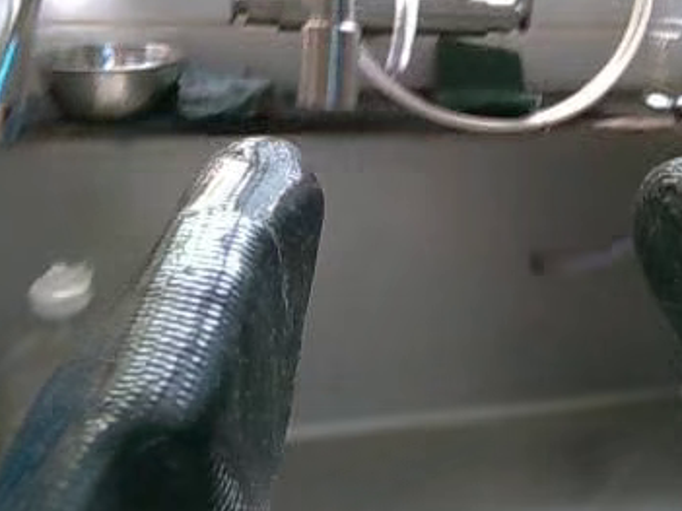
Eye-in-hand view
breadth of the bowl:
2.8in
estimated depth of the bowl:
17.9in
